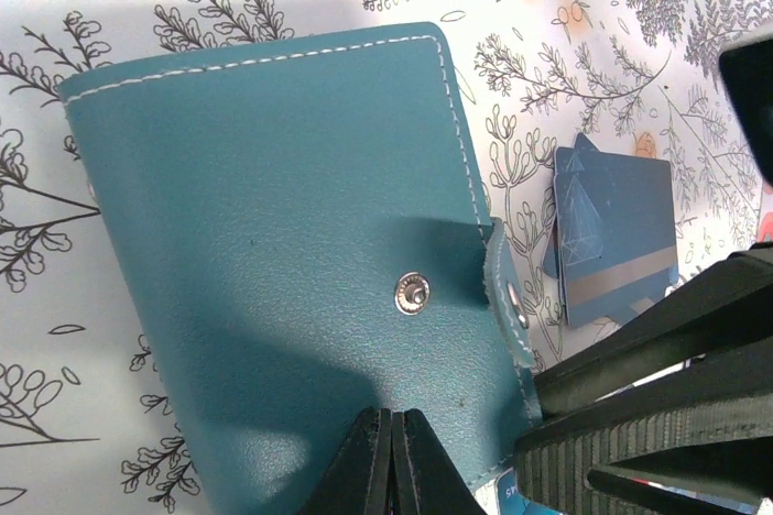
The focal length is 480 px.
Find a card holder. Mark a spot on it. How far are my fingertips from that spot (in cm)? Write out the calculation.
Where the fingertips would meet: at (393, 435), depth ≈ 9.5 cm
Card holder: at (276, 153), depth ≈ 8.5 cm
Ahead = object depth - fingertip depth = 8.5 - 9.5 = -1.0 cm
Right of the fingertips ≈ -2.1 cm
Down from the fingertips ≈ -5.4 cm
Distance = √(ahead² + right² + down²) = √((-1.0)² + (-2.1)² + (-5.4)²) = 5.9 cm
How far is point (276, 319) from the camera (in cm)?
8.7
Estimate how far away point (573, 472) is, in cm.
10.6
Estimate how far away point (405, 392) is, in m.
0.101
